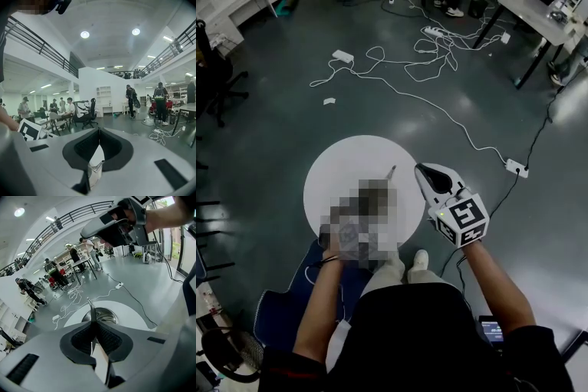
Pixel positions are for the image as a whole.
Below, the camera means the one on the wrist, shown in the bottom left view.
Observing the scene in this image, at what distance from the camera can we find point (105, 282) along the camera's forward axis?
224.7 centimetres

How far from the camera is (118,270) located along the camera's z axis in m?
2.613

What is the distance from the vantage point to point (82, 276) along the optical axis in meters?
3.673

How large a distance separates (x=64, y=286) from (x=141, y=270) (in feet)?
14.010

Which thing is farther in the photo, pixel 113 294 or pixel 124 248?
pixel 124 248

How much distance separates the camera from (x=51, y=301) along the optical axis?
106.47 inches

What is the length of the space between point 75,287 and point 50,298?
2.118 meters

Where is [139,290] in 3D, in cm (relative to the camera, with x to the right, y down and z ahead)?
(114.0, -8.7, 143.7)

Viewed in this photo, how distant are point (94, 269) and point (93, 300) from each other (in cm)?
253.2

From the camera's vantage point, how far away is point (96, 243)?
825.9 cm

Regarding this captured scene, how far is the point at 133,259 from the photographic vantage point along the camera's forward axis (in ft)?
10.178

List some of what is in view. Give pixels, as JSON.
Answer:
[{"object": "kettle", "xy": [103, 315]}]

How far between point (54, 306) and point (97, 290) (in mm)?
2138

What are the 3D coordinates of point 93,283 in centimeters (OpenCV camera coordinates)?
(-20.6, -44.3, 248.8)

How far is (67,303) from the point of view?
6.863ft

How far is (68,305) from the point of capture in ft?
6.578

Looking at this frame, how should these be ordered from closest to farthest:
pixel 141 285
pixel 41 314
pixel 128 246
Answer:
pixel 141 285 < pixel 41 314 < pixel 128 246

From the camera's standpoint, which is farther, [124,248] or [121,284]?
[124,248]
